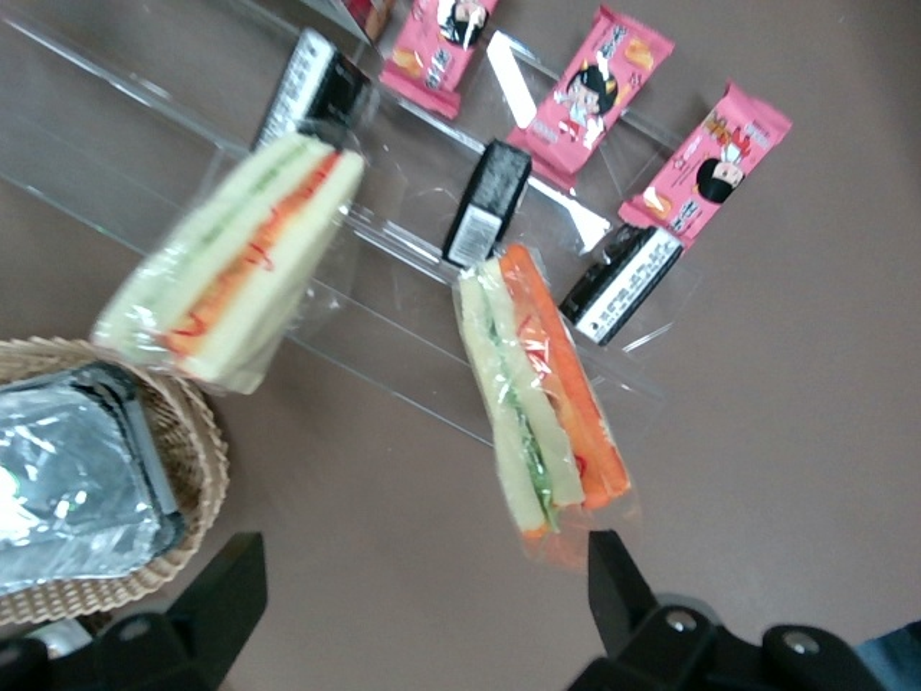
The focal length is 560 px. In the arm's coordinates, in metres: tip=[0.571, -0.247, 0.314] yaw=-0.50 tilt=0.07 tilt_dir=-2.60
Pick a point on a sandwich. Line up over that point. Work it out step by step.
Sandwich: at (541, 398)
Going straight down, the gripper lands at: (469, 338)
Error right in the picture ~ 0.041 m
Error up in the picture ~ 0.011 m (as if seen from straight overhead; perspective puts the point's pixel below the landing spot)
Picture right, in the arm's axes = (cos(yaw), sin(yaw)) = (cos(-0.50), sin(-0.50)) = (0.878, -0.479)
Picture up, in the arm's axes = (-sin(yaw), cos(yaw)) = (0.479, 0.878)
Move = error right * picture right + error up * picture up = 0.041 * (0.878, -0.479) + 0.011 * (0.479, 0.878) = (0.041, -0.010) m
Goal = tip + move = (0.571, -0.247) + (0.041, -0.010) = (0.612, -0.257) m
Distance to move = sqrt(0.041**2 + (-0.010)**2) = 0.042 m
Lined up before the move (within 0.02 m)? 0.042 >= 0.02, so no
